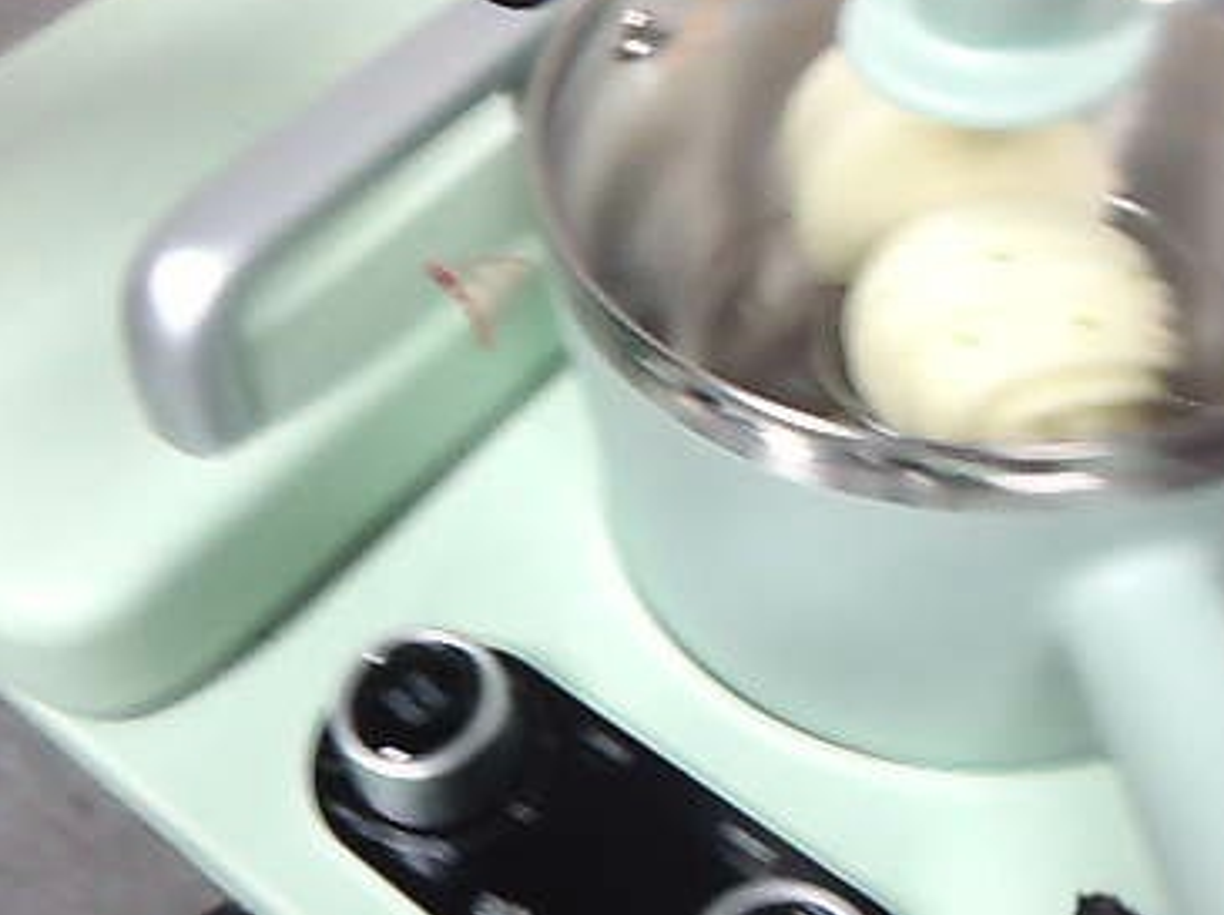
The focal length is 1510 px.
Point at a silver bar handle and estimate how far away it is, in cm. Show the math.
Location: (253, 209)
Opposite edges: (145, 411), (453, 1)
Size in pixels = √((453 - 145)² + (411 - 1)²) = 513 px
Real size ≈ 10.6 cm
Depth = focal length × real size / size in pixels = 1510 × 10.6 / 513 = 31.2 cm
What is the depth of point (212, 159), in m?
0.353
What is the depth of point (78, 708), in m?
0.299
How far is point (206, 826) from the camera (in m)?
0.288
